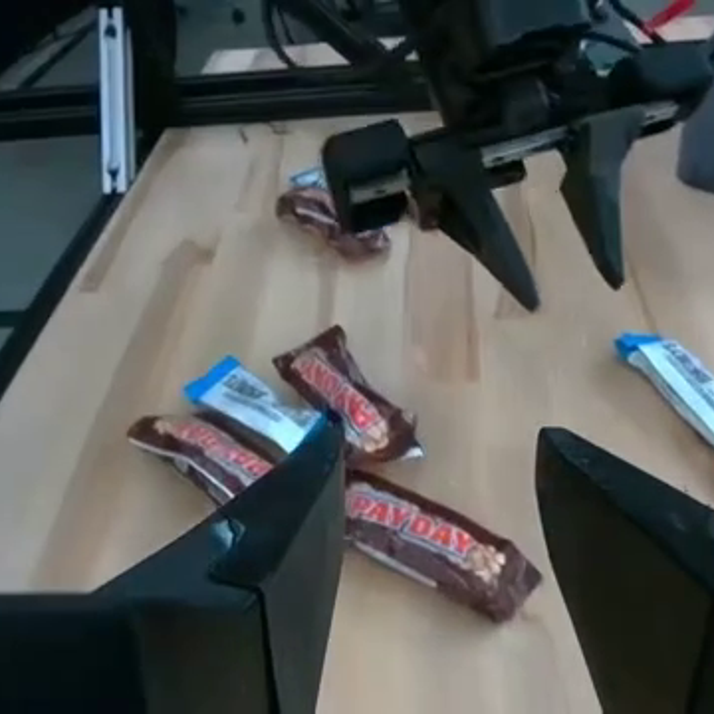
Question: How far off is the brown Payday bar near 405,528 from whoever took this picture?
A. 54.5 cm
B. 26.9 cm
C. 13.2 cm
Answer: B

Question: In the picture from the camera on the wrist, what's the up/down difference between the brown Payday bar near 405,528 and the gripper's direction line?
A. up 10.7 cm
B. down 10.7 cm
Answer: B

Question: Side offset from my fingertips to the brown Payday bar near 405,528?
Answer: Left 0.6 cm.

